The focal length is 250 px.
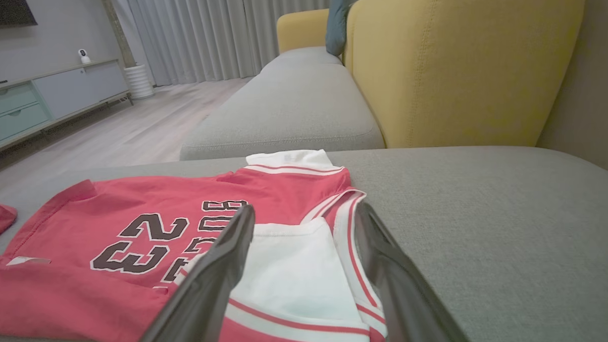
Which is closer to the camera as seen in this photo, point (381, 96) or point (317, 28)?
point (381, 96)

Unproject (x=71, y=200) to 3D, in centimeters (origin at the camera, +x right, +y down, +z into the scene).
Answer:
(-32.6, 4.1, 33.3)

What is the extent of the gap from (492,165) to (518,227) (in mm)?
144

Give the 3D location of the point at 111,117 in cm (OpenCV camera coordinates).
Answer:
(-193.1, -53.9, 247.7)

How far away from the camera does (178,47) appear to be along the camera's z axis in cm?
359.3

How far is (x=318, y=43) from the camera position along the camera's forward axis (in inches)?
102.22

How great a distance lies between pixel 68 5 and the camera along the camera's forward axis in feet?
8.081

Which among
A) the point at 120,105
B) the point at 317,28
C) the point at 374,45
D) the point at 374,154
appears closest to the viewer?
the point at 374,154

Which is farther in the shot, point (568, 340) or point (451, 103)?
point (451, 103)

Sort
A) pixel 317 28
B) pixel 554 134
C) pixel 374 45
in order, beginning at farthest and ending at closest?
pixel 317 28 → pixel 374 45 → pixel 554 134

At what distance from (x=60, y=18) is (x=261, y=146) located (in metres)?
3.200

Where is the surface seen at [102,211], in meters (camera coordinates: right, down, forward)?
(-0.277, 0.055, 0.327)

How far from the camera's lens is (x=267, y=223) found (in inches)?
10.65

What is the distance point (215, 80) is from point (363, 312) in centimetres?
407.9

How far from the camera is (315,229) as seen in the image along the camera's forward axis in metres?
0.251

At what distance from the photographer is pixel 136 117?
2348 mm

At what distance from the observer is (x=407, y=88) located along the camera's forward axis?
0.536 m

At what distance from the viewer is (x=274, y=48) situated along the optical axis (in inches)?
138.93

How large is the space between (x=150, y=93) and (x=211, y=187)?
3522 mm

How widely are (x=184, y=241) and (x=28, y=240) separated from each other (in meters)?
0.210

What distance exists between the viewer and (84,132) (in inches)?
83.56

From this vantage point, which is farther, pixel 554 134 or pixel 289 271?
pixel 554 134

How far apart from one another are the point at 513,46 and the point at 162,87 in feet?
13.910
